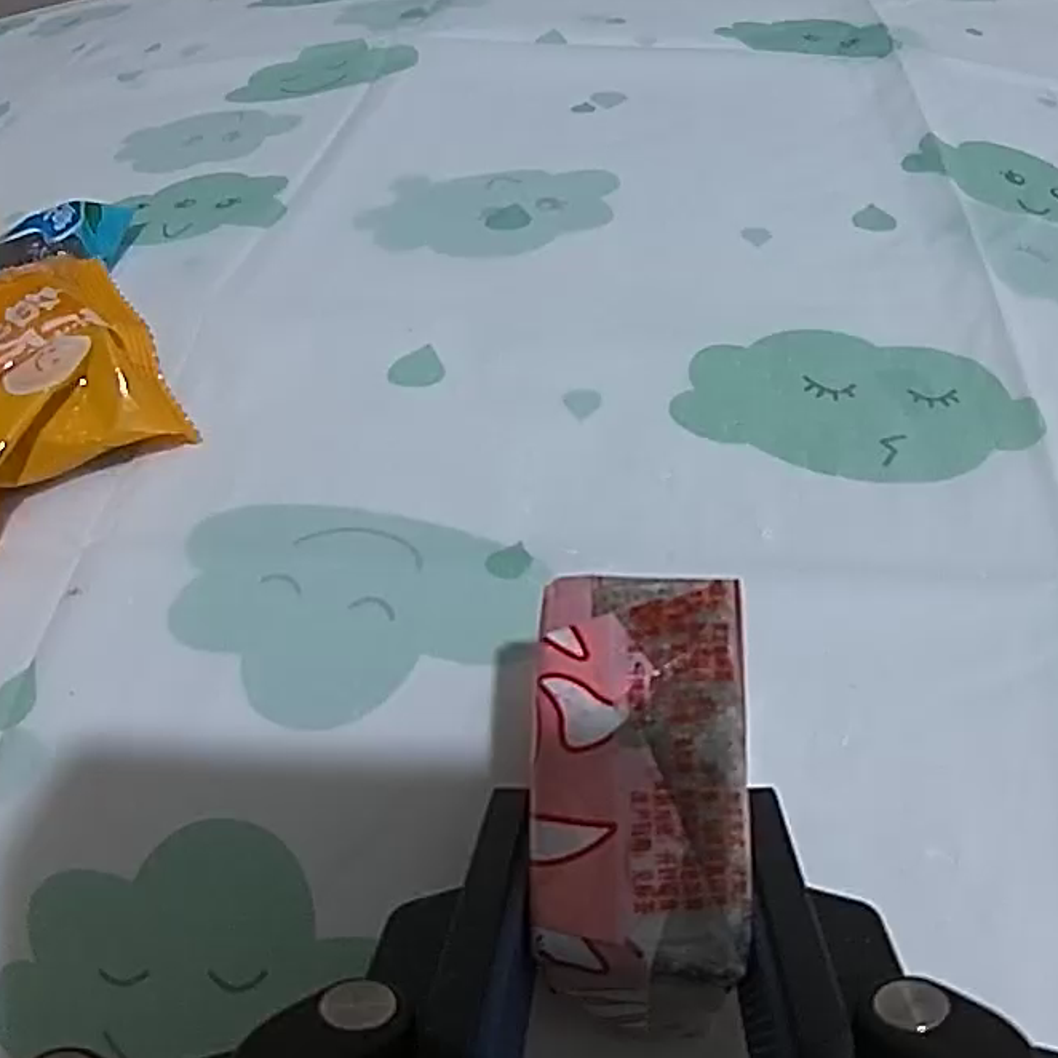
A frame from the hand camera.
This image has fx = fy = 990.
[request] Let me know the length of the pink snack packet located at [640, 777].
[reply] I make the pink snack packet located at [640, 777] about 5.4cm.
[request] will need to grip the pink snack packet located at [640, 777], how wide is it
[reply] 2.3cm
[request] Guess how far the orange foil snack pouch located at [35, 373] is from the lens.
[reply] 16.3cm or so.
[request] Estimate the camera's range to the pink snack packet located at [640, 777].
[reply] Roughly 10.4cm.
